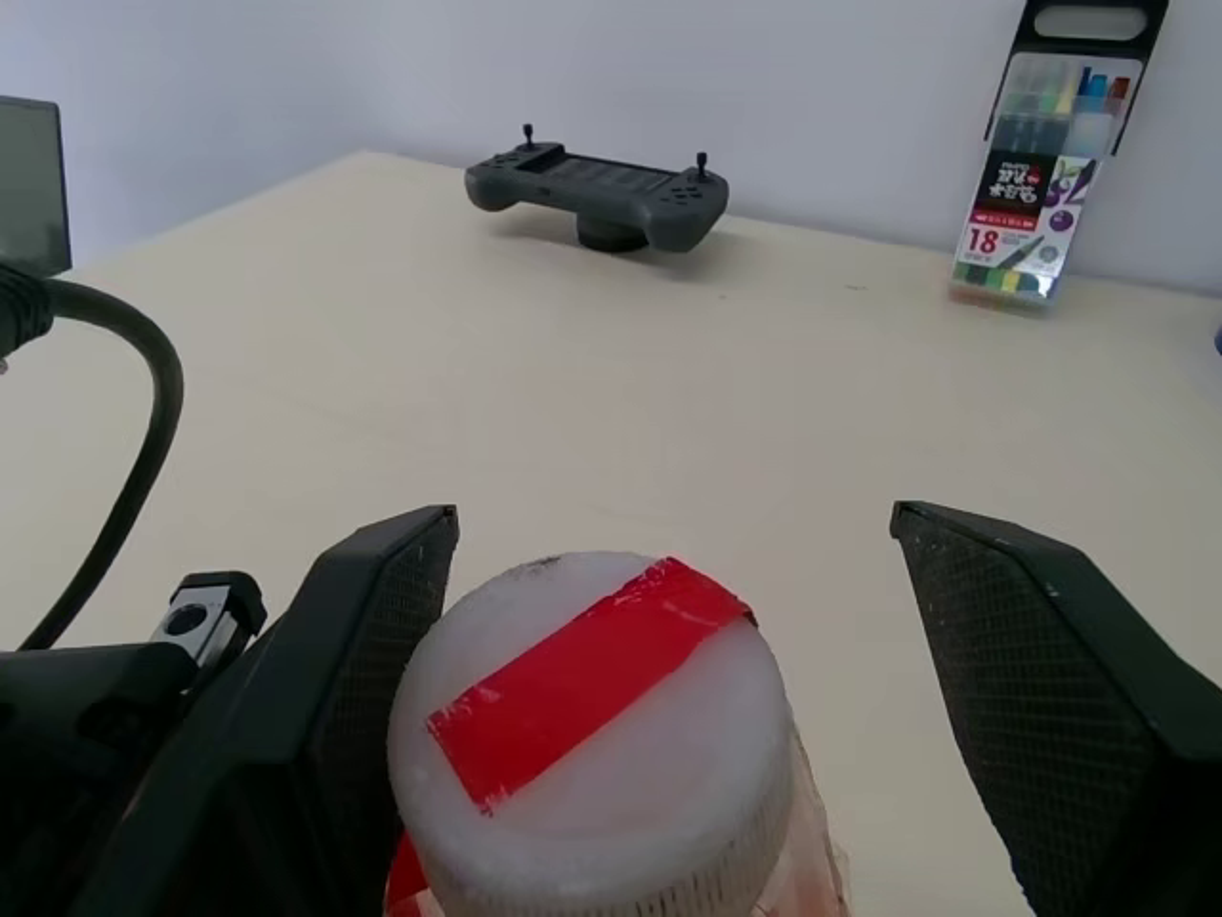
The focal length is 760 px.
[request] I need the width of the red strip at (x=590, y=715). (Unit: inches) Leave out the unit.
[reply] 0.4
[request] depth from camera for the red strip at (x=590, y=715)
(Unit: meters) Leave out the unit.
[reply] 0.070
